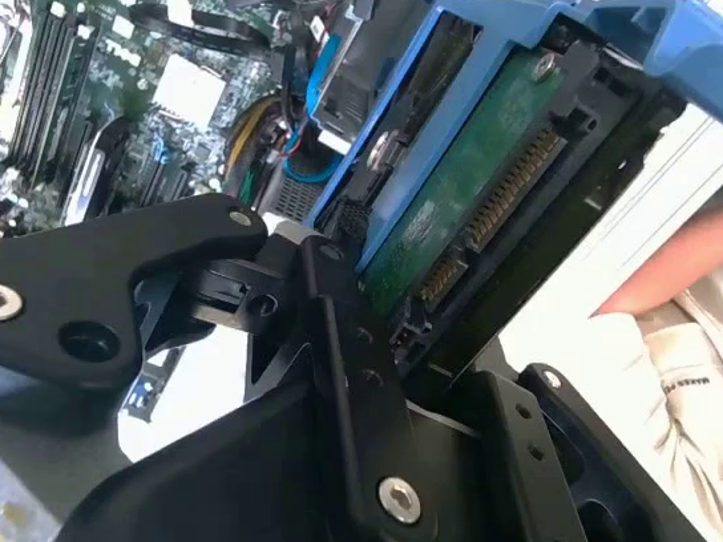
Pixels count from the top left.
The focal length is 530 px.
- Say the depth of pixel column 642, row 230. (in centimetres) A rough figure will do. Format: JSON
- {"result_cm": 51}
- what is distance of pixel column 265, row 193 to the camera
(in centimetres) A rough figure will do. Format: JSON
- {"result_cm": 39}
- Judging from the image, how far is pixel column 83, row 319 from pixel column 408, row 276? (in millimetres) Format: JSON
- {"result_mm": 61}
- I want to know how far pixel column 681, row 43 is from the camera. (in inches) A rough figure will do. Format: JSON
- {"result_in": 3}
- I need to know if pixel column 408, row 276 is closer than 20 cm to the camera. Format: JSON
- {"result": true}
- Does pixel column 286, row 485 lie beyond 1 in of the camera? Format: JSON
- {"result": true}
